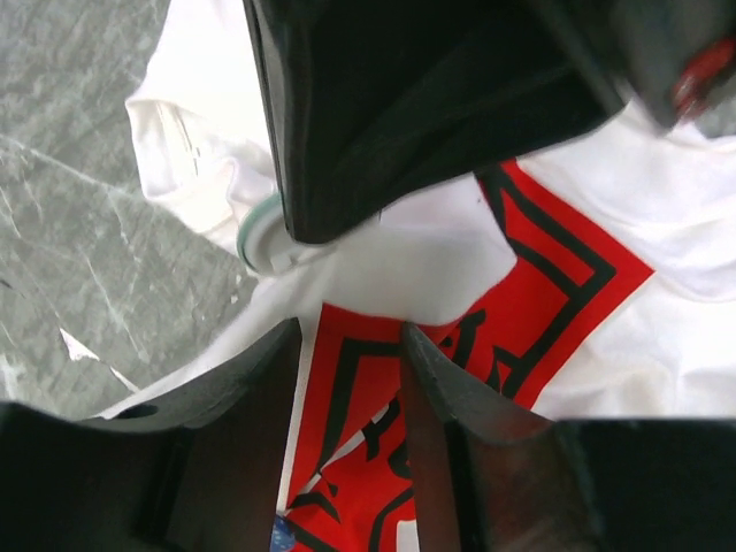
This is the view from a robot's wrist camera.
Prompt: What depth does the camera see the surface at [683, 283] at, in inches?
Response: 8.6 inches

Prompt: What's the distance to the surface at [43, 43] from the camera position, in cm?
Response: 26.6 centimetres

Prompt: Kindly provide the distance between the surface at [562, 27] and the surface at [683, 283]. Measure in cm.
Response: 21.1 centimetres

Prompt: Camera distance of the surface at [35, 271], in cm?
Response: 25.0 centimetres

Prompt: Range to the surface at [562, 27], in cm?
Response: 5.7 centimetres

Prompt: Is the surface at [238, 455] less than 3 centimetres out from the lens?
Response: no

